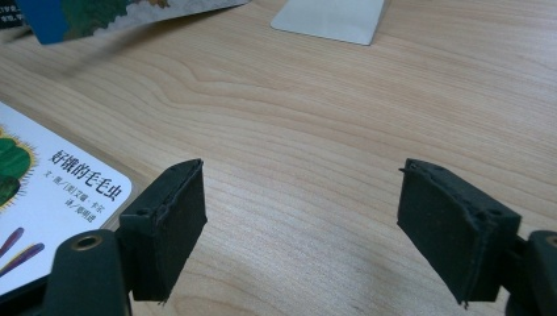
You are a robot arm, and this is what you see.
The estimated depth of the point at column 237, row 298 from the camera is 11.9 centimetres.
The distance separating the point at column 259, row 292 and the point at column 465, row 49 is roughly 20.5 centimetres.
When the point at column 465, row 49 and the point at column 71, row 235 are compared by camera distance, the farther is the point at column 465, row 49.
